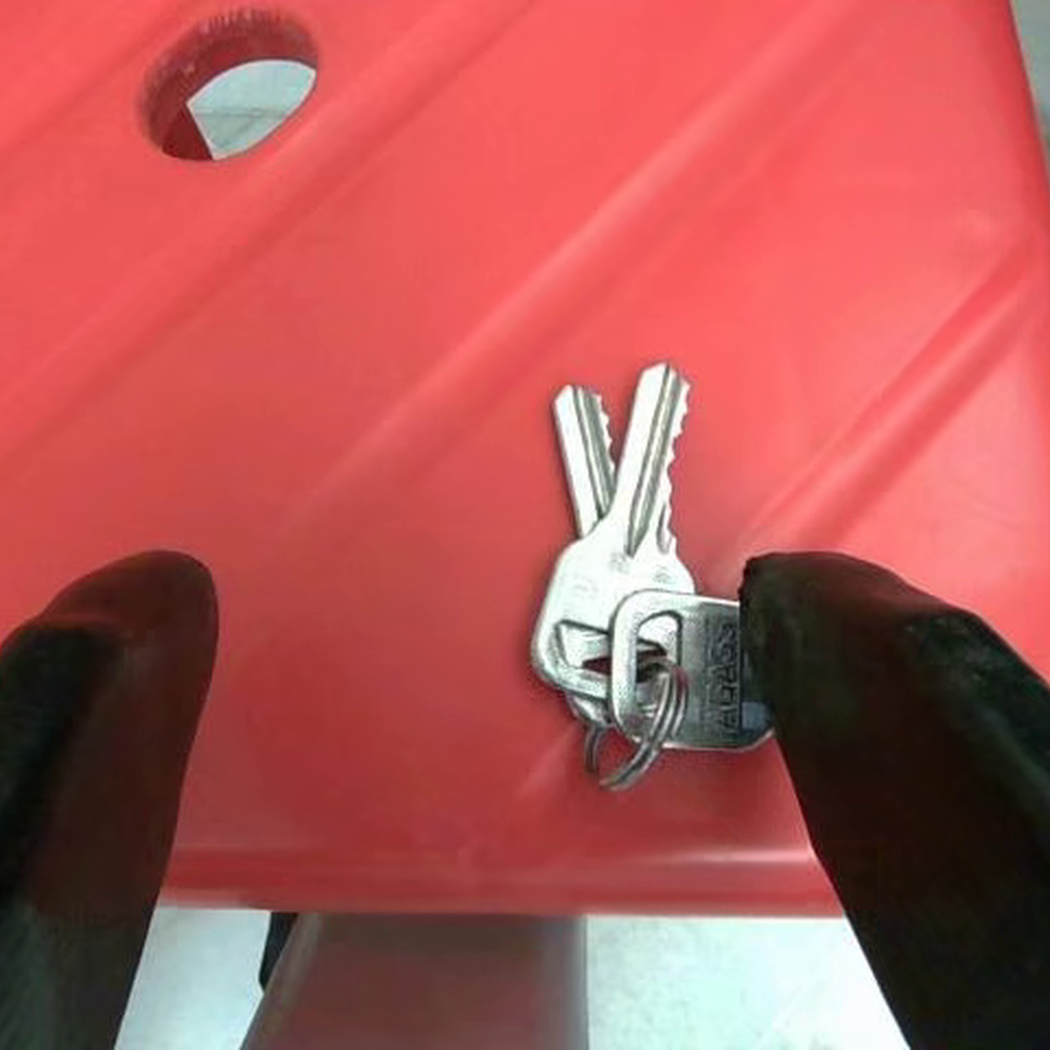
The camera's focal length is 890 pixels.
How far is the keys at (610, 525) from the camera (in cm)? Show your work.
True span ≈ 4.6 cm
Endpoints: (577, 388), (665, 749)
Span in pixels = √((665 - 577)² + (749 - 388)²) = 372 px
Distance = focal length × true span / span in pixels = 890 × 4.6 / 372 = 11.0 cm
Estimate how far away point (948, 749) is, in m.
0.064
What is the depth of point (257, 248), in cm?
12.7
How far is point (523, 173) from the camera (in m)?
0.125
